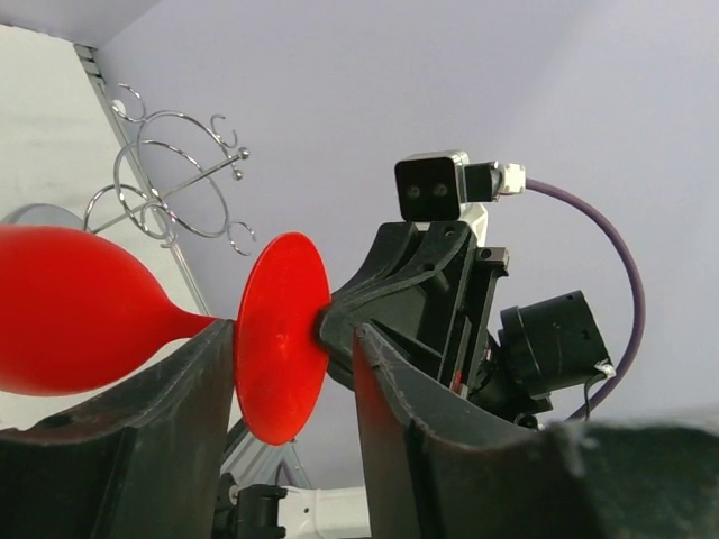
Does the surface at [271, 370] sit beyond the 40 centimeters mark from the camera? no
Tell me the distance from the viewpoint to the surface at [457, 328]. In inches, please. around 10.1 inches
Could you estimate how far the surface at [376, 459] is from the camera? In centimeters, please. around 8.3 centimeters
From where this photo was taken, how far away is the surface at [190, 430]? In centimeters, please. around 8.5 centimeters
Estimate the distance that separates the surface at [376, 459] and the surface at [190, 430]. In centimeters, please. around 3.4 centimeters
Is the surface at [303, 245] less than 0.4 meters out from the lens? yes
